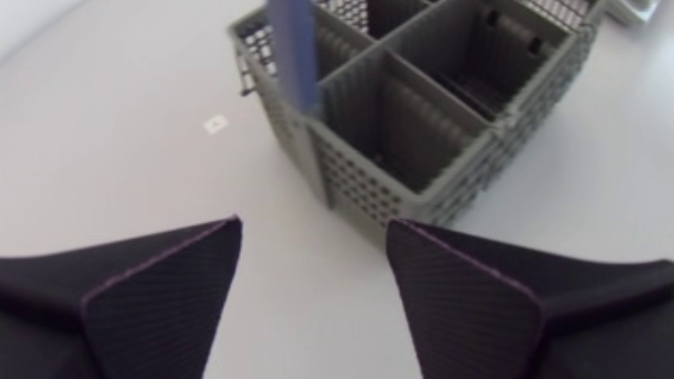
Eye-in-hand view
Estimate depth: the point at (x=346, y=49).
21.5 centimetres, roughly.

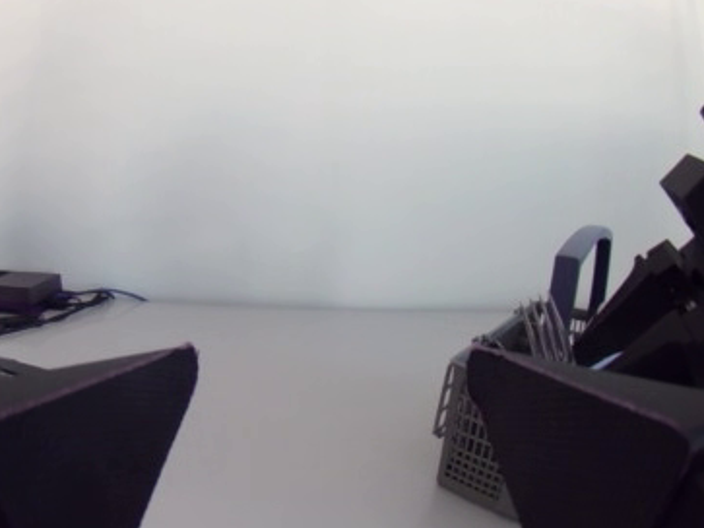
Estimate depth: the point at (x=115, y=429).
6.6 centimetres, roughly.

